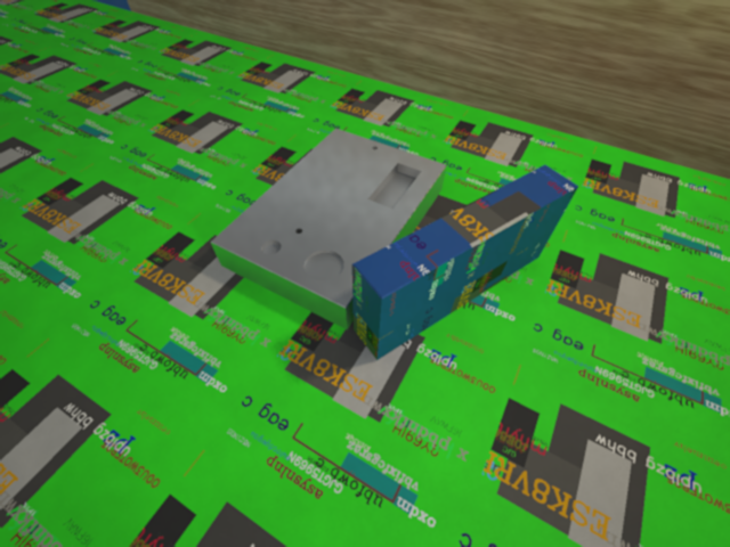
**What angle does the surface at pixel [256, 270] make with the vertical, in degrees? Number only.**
1

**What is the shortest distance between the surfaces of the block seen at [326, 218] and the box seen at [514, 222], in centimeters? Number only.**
0.5

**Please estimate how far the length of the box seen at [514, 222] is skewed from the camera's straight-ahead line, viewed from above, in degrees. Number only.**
55

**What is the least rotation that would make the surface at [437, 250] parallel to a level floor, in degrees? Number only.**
0

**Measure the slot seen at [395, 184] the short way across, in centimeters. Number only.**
2.5

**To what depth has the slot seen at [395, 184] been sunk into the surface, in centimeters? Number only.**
1.0

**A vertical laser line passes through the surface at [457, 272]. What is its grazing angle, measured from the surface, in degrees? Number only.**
0

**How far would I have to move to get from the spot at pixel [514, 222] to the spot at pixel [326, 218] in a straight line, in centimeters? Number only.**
14.8

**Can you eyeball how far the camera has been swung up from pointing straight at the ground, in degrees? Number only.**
38

